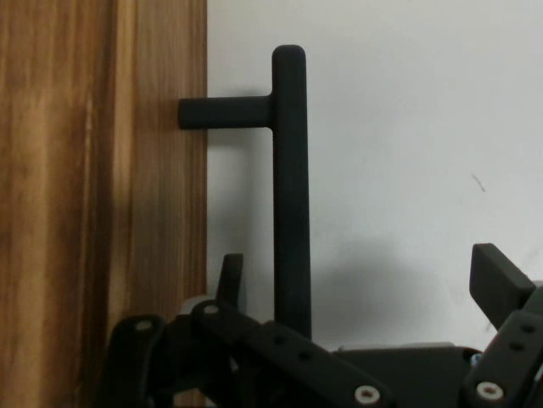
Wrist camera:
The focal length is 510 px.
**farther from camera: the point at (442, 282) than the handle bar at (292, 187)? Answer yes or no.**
Yes

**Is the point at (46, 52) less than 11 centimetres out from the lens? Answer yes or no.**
No

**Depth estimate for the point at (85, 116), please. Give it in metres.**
0.153 metres

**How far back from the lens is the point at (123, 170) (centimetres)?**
16.0 centimetres

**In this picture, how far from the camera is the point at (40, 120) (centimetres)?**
15.3 centimetres

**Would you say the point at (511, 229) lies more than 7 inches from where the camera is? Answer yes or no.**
Yes

